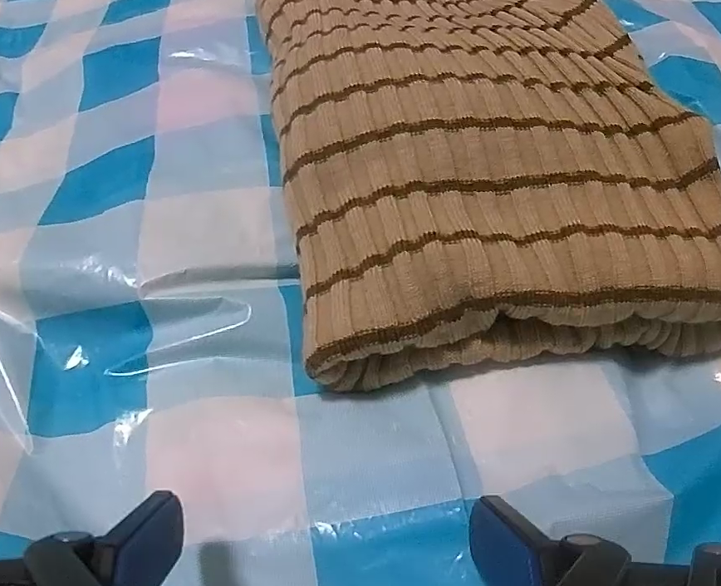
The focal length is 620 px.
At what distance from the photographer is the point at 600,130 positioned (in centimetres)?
22.5

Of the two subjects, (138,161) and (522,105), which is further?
(138,161)

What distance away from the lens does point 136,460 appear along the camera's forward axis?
196 millimetres

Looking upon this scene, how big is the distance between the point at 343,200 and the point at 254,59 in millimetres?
161

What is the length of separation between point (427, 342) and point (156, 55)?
0.27 m

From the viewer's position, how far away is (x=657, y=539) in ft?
0.53

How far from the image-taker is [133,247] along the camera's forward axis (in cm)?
24.0

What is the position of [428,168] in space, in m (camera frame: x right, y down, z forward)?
(0.024, -0.044, 0.215)

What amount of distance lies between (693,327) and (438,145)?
114 mm

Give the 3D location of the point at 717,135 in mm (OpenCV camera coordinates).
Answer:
(185, -86, 276)

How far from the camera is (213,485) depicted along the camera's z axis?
185mm

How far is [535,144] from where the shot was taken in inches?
8.57

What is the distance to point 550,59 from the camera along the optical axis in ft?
0.81

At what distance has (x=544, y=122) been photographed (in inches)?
8.75

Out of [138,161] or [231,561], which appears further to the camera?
[138,161]

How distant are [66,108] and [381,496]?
29.8 cm

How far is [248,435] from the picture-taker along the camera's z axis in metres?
0.20

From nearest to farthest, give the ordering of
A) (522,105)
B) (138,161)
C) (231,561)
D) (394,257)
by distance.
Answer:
1. (231,561)
2. (394,257)
3. (522,105)
4. (138,161)

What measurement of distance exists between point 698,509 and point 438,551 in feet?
0.28

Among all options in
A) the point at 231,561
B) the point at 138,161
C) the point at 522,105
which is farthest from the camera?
the point at 138,161

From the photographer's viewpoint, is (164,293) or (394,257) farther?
(164,293)

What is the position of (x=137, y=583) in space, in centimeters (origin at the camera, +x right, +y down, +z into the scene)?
(-4.3, 5.5, 10.4)

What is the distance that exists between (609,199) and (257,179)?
0.15m
